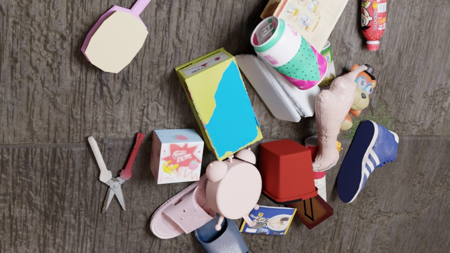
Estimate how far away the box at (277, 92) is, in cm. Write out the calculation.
Edges: (235, 56), (316, 96)
Actual size across the line of sight ≈ 20.6 cm
Apparent size = √((316 - 235)² + (96 - 56)²) = 90 px
Focal length ≈ 450 px
Depth = focal length × actual size / apparent size = 450 × 20.6 / 90 = 103.0 cm
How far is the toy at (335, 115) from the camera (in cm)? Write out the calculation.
Edges: (345, 74), (313, 171)
Actual size across the line of sight ≈ 24.6 cm
Apparent size = √((345 - 313)² + (171 - 74)²) = 102 px
Depth = focal length × actual size / apparent size = 450 × 24.6 / 102 = 108.5 cm
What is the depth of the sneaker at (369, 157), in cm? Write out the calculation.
Edges: (380, 124), (345, 203)
Actual size across the line of sight ≈ 23.9 cm
Apparent size = √((380 - 345)² + (203 - 124)²) = 86 px
Depth = focal length × actual size / apparent size = 450 × 23.9 / 86 = 125.1 cm
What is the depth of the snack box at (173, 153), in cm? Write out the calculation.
Edges: (176, 129), (176, 182)
Actual size across the line of sight ≈ 11.7 cm
Apparent size = 182 - 129 = 53 px
Depth = focal length × actual size / apparent size = 450 × 11.7 / 53 = 99.3 cm
